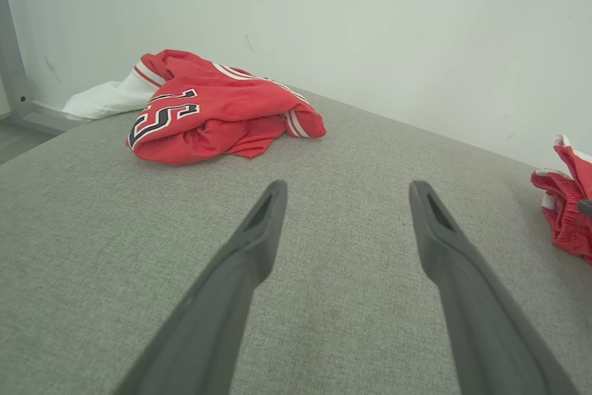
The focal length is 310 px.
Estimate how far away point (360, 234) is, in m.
0.252
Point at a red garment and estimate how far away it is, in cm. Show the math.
Pixel: (219, 111)
Opposite edges: (147, 104), (322, 123)
Size in pixels = sqrt((322 - 147)^2 + (123 - 104)^2) = 176 px
Real size: about 16.3 cm
Depth = focal length * real size / size in pixels = 310 * 16.3 / 176 = 28.7 cm
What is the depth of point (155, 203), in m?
0.233
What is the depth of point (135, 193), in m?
0.238
